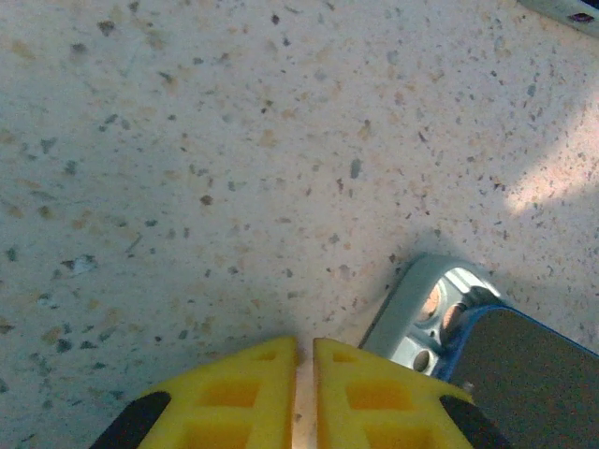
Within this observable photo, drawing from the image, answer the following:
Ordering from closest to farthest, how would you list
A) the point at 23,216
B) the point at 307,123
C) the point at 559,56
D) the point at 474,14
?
the point at 23,216, the point at 307,123, the point at 474,14, the point at 559,56

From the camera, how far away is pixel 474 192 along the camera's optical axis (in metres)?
0.123

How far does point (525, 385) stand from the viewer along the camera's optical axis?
0.434 feet

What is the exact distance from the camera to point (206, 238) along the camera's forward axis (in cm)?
8.2

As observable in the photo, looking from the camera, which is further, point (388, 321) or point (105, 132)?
point (388, 321)

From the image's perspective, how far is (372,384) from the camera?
0.069 meters

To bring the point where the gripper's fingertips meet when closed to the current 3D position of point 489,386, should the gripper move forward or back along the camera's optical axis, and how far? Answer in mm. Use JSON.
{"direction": "forward", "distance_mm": 32}

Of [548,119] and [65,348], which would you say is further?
[548,119]

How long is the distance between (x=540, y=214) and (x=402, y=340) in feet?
0.275

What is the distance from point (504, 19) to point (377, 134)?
69 millimetres

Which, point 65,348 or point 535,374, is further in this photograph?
point 535,374

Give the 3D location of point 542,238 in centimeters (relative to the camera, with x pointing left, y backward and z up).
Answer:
(-9.7, -14.4, -0.6)

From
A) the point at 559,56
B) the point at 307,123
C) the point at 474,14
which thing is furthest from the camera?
the point at 559,56

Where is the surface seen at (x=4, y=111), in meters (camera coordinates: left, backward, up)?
(0.052, -0.063, 0.020)

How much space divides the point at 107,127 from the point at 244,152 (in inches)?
1.12

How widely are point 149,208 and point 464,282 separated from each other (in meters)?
0.093

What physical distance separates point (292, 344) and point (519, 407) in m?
0.104

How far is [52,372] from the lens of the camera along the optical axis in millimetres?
69

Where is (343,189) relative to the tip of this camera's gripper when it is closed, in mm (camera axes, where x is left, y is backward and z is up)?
(-10, -5, 43)

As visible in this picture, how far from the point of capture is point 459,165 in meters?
0.118

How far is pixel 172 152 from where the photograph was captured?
77mm

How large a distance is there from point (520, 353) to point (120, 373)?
0.421 ft

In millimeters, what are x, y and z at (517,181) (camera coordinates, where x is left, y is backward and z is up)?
(-80, -133, 16)

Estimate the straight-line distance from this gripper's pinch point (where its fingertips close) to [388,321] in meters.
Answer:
0.028

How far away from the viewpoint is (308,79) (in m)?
0.090

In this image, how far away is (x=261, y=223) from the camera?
8.8cm

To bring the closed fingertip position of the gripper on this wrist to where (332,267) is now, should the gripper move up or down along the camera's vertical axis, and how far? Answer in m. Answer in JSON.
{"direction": "up", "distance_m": 0.022}
